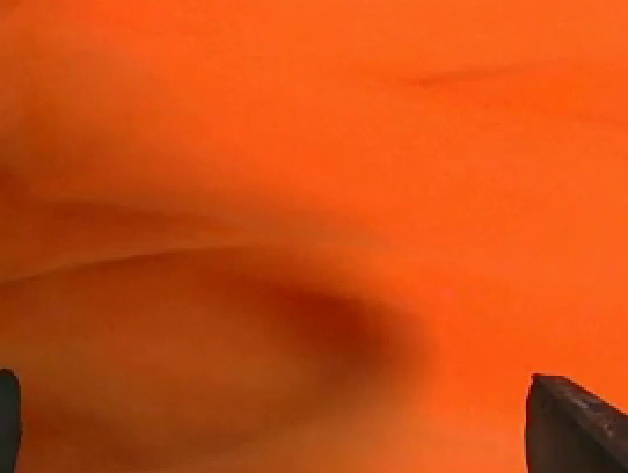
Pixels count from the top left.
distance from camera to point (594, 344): 218 millimeters.
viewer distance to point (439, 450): 215 millimeters.
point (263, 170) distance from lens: 168 millimeters.
